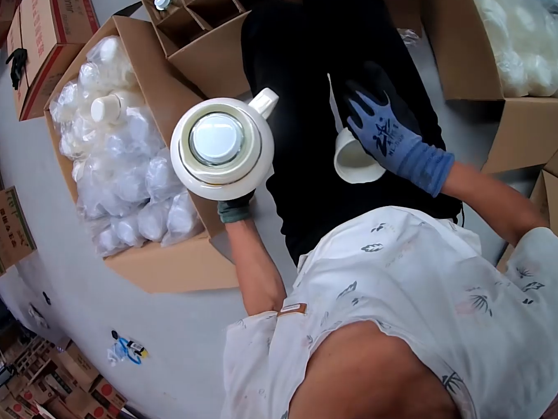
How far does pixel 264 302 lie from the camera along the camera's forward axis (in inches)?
16.21

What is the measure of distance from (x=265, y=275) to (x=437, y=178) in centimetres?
31.1

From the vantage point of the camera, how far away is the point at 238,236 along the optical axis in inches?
17.69

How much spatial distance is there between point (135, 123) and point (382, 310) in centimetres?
66.5

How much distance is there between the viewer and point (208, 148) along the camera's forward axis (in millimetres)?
206

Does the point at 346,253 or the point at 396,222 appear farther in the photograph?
the point at 346,253

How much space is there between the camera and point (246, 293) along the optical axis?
42.4cm

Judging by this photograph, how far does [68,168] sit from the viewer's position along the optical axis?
676 millimetres

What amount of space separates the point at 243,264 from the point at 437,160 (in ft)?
1.146

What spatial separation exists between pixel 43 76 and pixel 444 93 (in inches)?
57.84

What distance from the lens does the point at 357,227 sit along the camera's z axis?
342 millimetres

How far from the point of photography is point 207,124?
20.3cm

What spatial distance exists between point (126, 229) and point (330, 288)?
2.258 ft

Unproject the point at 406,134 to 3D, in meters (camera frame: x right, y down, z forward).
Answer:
(0.168, -0.095, 0.289)

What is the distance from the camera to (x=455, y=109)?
582 millimetres

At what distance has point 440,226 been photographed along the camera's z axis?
288 millimetres

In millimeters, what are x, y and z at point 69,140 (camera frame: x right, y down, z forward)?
(-719, -243, 627)

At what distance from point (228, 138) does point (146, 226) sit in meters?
0.553

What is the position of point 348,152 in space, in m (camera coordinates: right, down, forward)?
(0.123, -0.098, 0.425)
